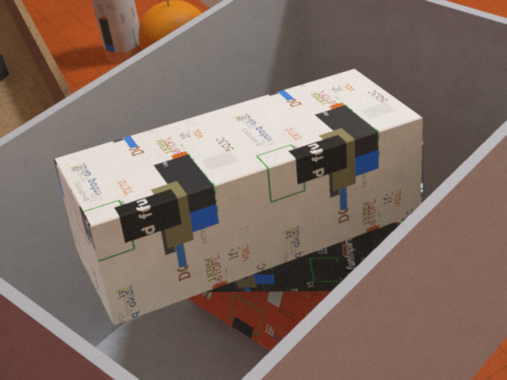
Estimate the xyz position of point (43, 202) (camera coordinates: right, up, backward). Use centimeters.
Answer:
(-14.5, -0.8, -59.6)

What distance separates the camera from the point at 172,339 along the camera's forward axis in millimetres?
697

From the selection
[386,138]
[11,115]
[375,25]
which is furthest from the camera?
[11,115]

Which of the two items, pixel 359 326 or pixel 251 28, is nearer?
pixel 359 326

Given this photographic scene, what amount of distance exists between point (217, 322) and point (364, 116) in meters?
0.258

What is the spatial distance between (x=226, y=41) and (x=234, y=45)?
1.1 centimetres

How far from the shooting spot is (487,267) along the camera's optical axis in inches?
22.52

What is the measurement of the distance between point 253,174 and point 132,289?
3.68 inches

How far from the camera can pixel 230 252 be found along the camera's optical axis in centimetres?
50.2

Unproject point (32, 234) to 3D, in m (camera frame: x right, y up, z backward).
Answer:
(-0.154, -0.031, -0.599)

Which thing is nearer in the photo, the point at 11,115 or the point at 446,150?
the point at 446,150

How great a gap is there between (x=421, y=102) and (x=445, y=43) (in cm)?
6.4

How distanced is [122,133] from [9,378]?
0.191 meters

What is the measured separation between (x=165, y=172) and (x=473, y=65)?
273 mm

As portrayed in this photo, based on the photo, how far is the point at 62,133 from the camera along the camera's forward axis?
0.586m

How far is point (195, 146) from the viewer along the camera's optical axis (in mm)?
509

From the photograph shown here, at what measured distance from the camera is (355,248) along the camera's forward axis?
0.573 meters

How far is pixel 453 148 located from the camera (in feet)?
2.297

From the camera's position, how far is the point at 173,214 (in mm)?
471

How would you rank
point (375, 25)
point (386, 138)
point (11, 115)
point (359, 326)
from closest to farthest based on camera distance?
point (359, 326) < point (386, 138) < point (375, 25) < point (11, 115)

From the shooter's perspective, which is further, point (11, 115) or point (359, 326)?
point (11, 115)

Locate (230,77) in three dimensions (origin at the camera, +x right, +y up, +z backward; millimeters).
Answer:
(-18, 91, -699)

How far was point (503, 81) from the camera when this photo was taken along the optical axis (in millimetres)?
629
